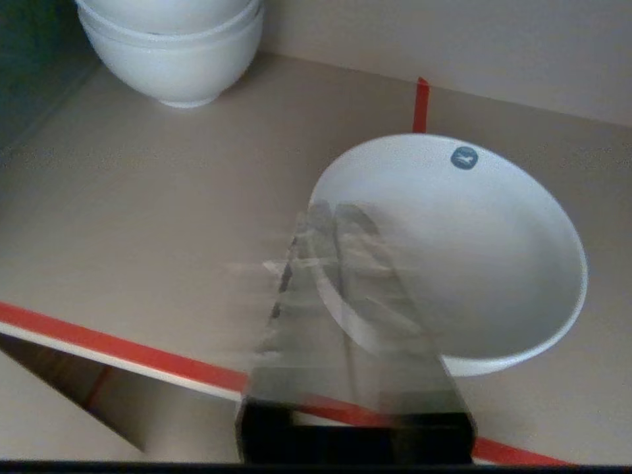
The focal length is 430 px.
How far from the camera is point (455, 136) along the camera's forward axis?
31.6 centimetres

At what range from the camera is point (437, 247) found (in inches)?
8.51

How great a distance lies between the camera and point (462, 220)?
0.22 metres

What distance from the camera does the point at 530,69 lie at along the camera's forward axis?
325mm

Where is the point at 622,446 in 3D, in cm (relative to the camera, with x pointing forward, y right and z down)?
(19.9, 14.1, 9.7)

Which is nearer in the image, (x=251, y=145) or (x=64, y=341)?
(x=64, y=341)

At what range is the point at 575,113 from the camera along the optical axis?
34.3 centimetres

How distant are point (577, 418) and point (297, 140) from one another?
8.77 inches

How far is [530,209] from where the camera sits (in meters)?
0.20

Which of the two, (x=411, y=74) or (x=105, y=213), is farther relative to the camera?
(x=411, y=74)

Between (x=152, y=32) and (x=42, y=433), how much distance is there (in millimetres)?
297

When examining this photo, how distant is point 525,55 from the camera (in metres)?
0.32

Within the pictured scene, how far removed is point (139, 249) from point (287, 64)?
0.20 m

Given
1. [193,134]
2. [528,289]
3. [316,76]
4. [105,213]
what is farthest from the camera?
[316,76]

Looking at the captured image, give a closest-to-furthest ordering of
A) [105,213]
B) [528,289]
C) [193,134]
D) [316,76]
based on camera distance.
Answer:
[528,289] < [105,213] < [193,134] < [316,76]

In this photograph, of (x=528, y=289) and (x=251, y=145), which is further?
(x=251, y=145)

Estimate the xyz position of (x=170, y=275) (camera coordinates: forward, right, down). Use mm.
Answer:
(221, -77, 20)

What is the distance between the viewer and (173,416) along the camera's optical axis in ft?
1.83

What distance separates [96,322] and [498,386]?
199mm

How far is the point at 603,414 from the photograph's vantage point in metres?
0.21

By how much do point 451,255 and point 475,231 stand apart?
17mm

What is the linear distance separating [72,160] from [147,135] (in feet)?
0.16

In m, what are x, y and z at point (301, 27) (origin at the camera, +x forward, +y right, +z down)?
(0.334, -0.012, -0.164)
